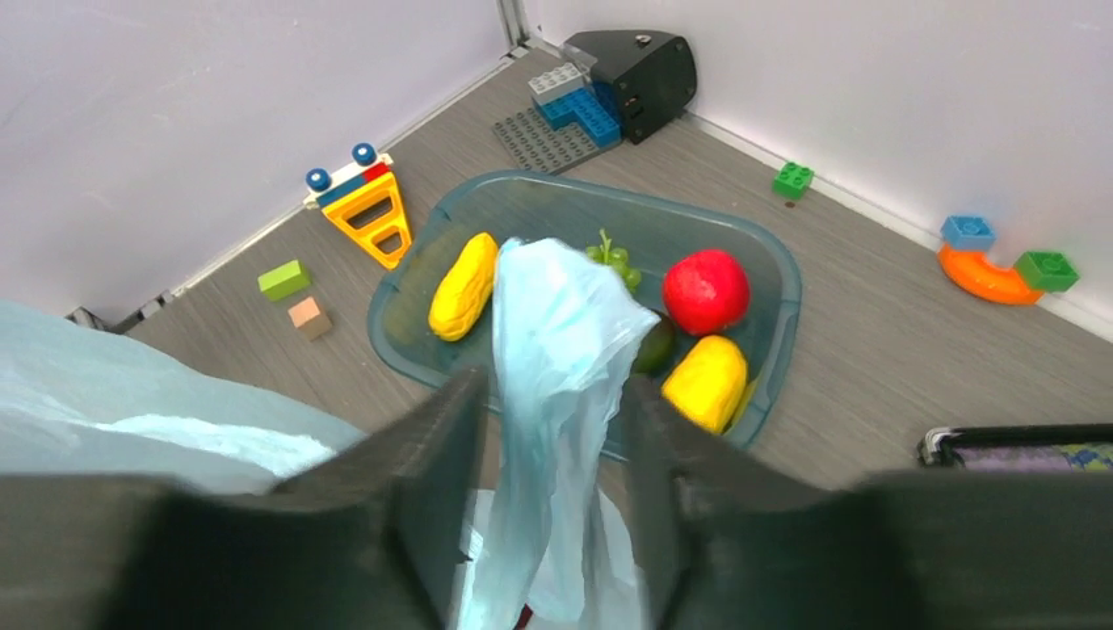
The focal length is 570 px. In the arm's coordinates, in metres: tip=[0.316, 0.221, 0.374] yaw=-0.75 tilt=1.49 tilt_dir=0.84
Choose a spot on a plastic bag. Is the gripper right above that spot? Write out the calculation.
Plastic bag: at (574, 324)
Going straight down, the gripper lands at: (547, 380)
Gap right in the image ≈ 0.008 m
Gap up in the image ≈ 0.010 m
Image right, in the arm's axes = (cos(yaw), sin(yaw)) = (cos(-0.75), sin(-0.75)) = (0.732, -0.682)
Image up, in the arm's axes = (-sin(yaw), cos(yaw)) = (0.682, 0.732)
Move = gap right · image right + gap up · image up = 0.008 · (0.732, -0.682) + 0.010 · (0.682, 0.732) = (0.013, 0.002) m
New position = tip + move = (0.316, 0.221) + (0.013, 0.002) = (0.329, 0.223) m
Distance to move = √(0.013² + 0.002²) = 0.013 m
Lined up (within 0.02 m)? 0.013 < 0.02, so yes
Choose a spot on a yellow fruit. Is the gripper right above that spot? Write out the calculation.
Yellow fruit: at (461, 295)
Going straight down, the gripper lands at: (547, 380)
Gap right in the image ≈ -0.147 m
Gap up in the image ≈ 0.273 m
Image right, in the arm's axes = (cos(yaw), sin(yaw)) = (cos(-0.75), sin(-0.75)) = (0.732, -0.682)
Image up, in the arm's axes = (-sin(yaw), cos(yaw)) = (0.682, 0.732)
Move = gap right · image right + gap up · image up = -0.147 · (0.732, -0.682) + 0.273 · (0.682, 0.732) = (0.079, 0.300) m
New position = tip + move = (0.316, 0.221) + (0.079, 0.300) = (0.395, 0.521) m
Distance to move = √(0.079² + 0.300²) = 0.310 m
Lined up (within 0.02 m)? 0.310 ≥ 0.02, so no
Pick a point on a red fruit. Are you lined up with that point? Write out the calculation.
Red fruit: at (705, 292)
Going straight down, the gripper lands at: (547, 380)
Gap right in the image ≈ 0.087 m
Gap up in the image ≈ 0.231 m
Image right, in the arm's axes = (cos(yaw), sin(yaw)) = (cos(-0.75), sin(-0.75)) = (0.732, -0.682)
Image up, in the arm's axes = (-sin(yaw), cos(yaw)) = (0.682, 0.732)
Move = gap right · image right + gap up · image up = 0.087 · (0.732, -0.682) + 0.231 · (0.682, 0.732) = (0.221, 0.110) m
New position = tip + move = (0.316, 0.221) + (0.221, 0.110) = (0.537, 0.331) m
Distance to move = √(0.221² + 0.110²) = 0.247 m
Lined up (within 0.02 m)? 0.247 ≥ 0.02, so no
